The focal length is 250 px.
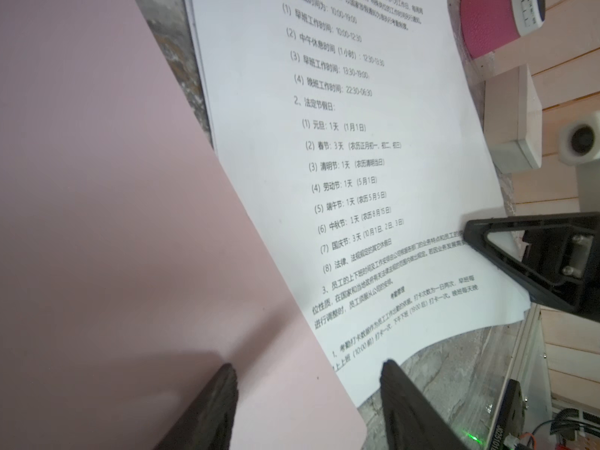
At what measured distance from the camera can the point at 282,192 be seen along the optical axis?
0.116m

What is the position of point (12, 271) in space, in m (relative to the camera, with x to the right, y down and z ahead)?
(-0.071, 0.011, 0.064)

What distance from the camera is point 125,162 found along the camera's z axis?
0.079m

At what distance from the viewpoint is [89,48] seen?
0.075 meters

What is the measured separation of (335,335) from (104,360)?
0.097 metres

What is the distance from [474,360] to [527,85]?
0.943 ft

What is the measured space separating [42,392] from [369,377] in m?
0.145

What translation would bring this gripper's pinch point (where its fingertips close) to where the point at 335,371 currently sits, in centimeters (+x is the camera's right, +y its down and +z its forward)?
(1.7, 2.0, 3.9)

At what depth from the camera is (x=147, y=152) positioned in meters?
0.083

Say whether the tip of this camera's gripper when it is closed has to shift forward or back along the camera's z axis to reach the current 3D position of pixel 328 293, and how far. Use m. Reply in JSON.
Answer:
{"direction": "forward", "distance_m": 0.038}

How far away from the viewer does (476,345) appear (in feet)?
0.864

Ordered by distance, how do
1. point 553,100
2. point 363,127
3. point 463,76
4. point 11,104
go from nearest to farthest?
point 11,104 → point 363,127 → point 463,76 → point 553,100

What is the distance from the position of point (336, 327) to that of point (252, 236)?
6.8 centimetres

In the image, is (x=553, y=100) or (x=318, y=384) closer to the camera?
(x=318, y=384)

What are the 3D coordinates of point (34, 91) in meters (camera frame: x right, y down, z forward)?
(-0.068, -0.032, 0.068)

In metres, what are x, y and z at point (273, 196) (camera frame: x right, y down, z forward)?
(-0.012, -0.012, 0.113)

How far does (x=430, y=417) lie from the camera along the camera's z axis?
0.064 m

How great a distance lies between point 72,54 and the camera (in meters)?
0.073

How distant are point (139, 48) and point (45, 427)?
10.5 cm

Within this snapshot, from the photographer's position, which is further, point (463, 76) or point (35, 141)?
point (463, 76)

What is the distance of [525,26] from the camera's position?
238mm

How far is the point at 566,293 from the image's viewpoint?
0.167 m

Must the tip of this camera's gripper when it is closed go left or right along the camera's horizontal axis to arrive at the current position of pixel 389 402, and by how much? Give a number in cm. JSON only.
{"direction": "right", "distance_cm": 2.7}

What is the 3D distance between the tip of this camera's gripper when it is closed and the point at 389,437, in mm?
33

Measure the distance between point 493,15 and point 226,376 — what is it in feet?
1.163

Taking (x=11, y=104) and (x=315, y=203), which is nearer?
(x=11, y=104)

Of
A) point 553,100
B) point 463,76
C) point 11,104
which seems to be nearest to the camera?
point 11,104
